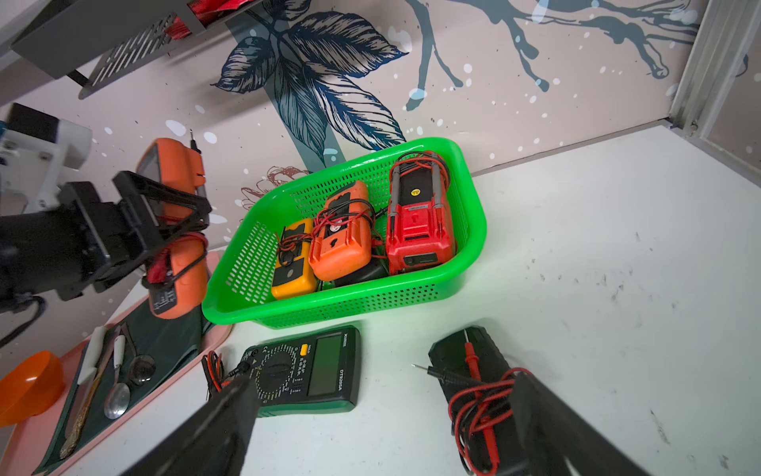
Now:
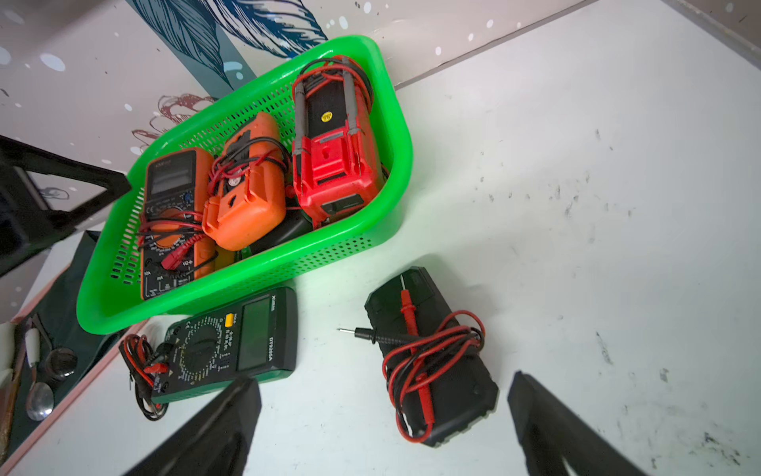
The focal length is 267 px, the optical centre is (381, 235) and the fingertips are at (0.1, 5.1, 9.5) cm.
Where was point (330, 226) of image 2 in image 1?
[407, 274]
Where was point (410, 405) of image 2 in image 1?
[474, 445]
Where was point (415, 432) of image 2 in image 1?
[479, 470]
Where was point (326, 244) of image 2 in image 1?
[403, 287]
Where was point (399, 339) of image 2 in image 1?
[466, 382]
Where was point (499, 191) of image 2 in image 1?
[549, 273]
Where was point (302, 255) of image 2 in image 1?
[381, 293]
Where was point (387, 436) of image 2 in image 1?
out of view
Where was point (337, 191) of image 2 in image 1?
[420, 248]
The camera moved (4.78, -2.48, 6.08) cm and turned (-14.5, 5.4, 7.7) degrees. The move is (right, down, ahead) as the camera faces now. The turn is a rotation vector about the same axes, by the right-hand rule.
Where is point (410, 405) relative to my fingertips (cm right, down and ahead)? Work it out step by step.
In image 1: (474, 445)
Lens distortion: small
Corrected for the turn = (474, 445) rotated by (14.5, -5.4, -7.7) degrees = (455, 338)
Shift in y = 338 − 405 = -67 px
Pixels from centre = 338 − 235 = 103 px
Depth = (focal length × move down − pixels from centre × move ahead) ÷ shift = (267 × (-2.48) − 103 × 6.08) ÷ (-67) = (-662.16 − 626.24) ÷ (-67) = -1288.4 ÷ (-67) = 19.2 cm
Right of the camera ≈ 2.0 cm
Down from the camera ≈ 11.3 cm
From the fingertips = (right, down, depth) − fingertips = (2.0, 11.3, 19.2) − (0.1, 5.1, 9.5) = (1.9, 6.2, 9.7) cm
Between the fingers? no
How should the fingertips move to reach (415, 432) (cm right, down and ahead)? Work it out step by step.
In image 1: (479, 470)
Lens distortion: small
Corrected for the turn = (479, 470) rotated by (14.5, -5.4, -7.7) degrees = (460, 355)
Shift in y = 355 − 432 = -77 px
Pixels from centre = 355 − 235 = 120 px
Depth = (focal length × move down − pixels from centre × move ahead) ÷ shift = (267 × (-2.48) − 120 × 6.08) ÷ (-77) = (-662.16 − 729.6) ÷ (-77) = -1391.76 ÷ (-77) = 18.1 cm
Right of the camera ≈ 2.3 cm
Down from the camera ≈ 12.4 cm
From the fingertips = (right, down, depth) − fingertips = (2.3, 12.4, 18.1) − (0.1, 5.1, 9.5) = (2.2, 7.3, 8.6) cm
Between the fingers? no
